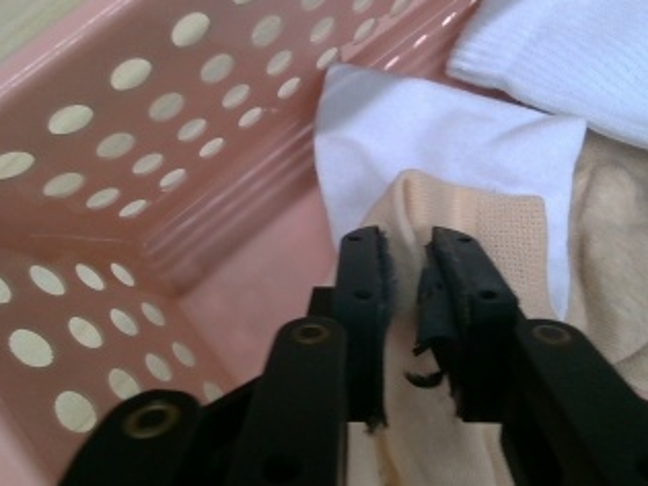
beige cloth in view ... Y.
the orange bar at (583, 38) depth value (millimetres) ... Orange bar not visible.
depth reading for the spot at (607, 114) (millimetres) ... 128
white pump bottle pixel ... No white pump bottle visible.
